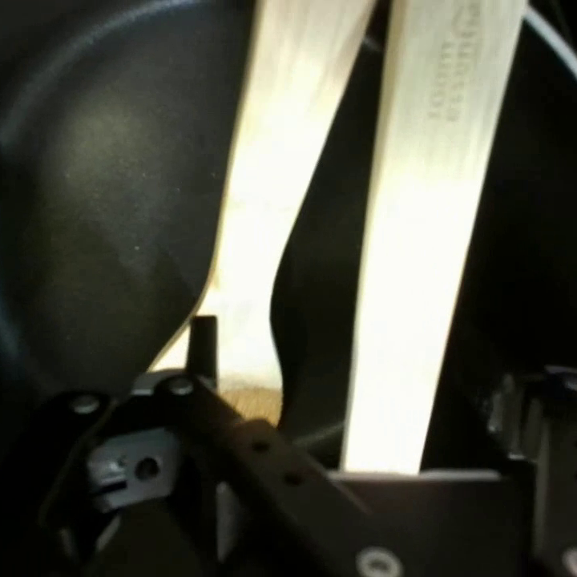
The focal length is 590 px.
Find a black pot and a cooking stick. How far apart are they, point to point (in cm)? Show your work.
Black pot: at (104, 201), depth ≈ 22.6 cm
Cooking stick: at (422, 241), depth ≈ 12.9 cm
Difference across the image ≈ 9.5 cm
Depth difference = 22.6 - 12.9 = 9.7 cm
Straight-line distance = √(difference across the image² + depth difference²) = √(9.5² + 9.7²) = 13.6 cm
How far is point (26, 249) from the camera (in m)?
0.227
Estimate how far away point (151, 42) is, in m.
0.205
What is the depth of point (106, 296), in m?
0.239
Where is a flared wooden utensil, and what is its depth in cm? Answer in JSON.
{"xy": [273, 160], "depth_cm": 14.4}
